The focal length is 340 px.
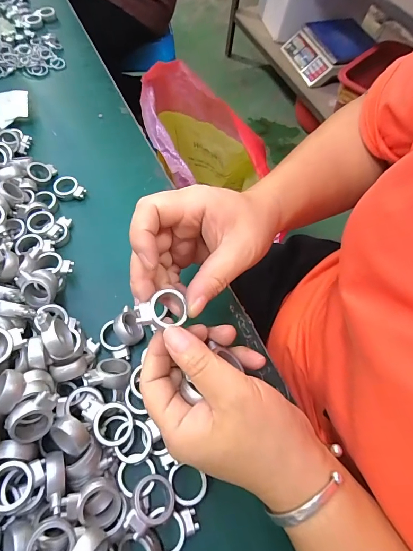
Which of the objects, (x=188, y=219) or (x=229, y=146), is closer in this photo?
(x=188, y=219)

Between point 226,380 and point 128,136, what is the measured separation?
1.044 ft

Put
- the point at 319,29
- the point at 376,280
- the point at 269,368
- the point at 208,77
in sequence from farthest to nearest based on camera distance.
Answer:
the point at 208,77
the point at 319,29
the point at 269,368
the point at 376,280

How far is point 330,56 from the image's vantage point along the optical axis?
1.26m

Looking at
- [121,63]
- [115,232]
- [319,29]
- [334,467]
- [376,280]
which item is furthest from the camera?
[319,29]

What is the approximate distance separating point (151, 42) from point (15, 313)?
3.125 ft

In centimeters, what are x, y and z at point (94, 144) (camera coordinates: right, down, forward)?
(-13.7, -15.7, 38.5)

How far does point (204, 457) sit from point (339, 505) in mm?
69

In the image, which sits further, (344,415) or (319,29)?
(319,29)

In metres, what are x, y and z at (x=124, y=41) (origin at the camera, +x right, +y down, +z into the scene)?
(-0.223, -0.628, 0.857)

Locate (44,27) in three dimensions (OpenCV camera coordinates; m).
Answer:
(-0.250, -0.380, 0.473)

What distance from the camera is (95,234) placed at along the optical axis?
0.33 m

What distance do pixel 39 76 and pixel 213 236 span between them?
15.59 inches

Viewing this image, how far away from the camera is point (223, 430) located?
0.601 ft

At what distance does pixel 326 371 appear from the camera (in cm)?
28.2

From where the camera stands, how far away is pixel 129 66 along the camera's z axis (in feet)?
3.03

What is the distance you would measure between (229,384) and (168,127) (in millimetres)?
661

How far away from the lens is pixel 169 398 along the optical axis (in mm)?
202

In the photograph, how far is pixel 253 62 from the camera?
160.7 cm

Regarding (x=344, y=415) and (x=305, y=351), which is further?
(x=305, y=351)

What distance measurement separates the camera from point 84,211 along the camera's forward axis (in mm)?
336

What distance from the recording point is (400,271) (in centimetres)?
21.8

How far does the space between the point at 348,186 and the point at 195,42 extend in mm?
1801
